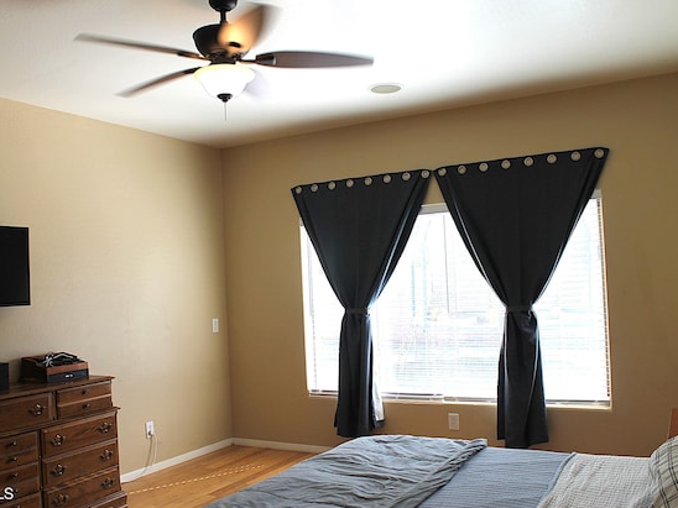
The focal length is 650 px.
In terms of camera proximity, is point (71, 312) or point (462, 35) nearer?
point (462, 35)

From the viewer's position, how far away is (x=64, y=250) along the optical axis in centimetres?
440

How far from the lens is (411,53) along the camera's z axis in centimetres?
363

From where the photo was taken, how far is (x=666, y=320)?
13.9 feet

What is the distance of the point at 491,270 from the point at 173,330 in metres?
2.55

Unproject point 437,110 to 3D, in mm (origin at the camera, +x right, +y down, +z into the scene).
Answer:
(734, -1074, 4898)

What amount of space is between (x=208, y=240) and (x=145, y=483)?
2.07 m

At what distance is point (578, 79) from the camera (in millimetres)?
4281

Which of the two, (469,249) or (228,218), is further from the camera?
(228,218)

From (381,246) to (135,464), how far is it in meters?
2.46

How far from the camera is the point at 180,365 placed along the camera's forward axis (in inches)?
208

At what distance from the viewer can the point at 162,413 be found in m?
5.07

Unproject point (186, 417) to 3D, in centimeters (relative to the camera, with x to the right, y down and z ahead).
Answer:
(-125, 134, 529)

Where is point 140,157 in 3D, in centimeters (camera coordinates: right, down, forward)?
(-155, -75, 504)

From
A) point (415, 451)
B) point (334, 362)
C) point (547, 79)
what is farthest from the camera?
point (334, 362)

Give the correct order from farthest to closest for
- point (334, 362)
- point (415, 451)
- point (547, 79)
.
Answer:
point (334, 362)
point (547, 79)
point (415, 451)

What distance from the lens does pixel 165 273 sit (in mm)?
5204

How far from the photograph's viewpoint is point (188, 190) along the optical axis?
18.0 ft

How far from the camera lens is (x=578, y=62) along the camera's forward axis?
12.9ft

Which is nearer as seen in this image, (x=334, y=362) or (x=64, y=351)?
(x=64, y=351)

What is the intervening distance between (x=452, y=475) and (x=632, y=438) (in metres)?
2.28

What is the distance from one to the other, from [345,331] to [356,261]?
561mm

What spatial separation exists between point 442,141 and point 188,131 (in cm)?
199
